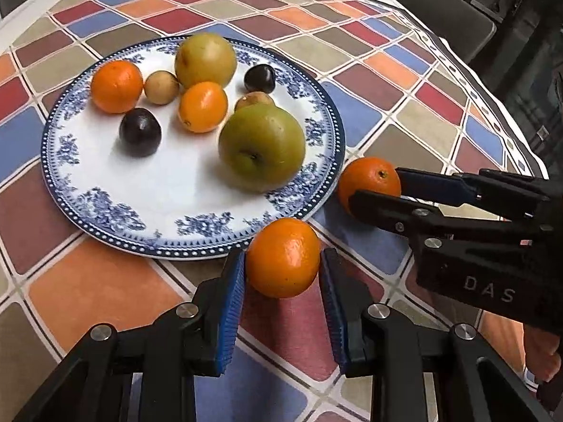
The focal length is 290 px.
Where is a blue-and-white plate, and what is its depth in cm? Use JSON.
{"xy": [167, 203], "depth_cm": 15.3}
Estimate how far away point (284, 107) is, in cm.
22.7
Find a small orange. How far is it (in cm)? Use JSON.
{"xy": [284, 253], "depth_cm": 10.8}
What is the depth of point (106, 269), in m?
0.128
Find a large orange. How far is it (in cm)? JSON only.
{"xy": [366, 173], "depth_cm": 16.8}
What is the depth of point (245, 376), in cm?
11.5
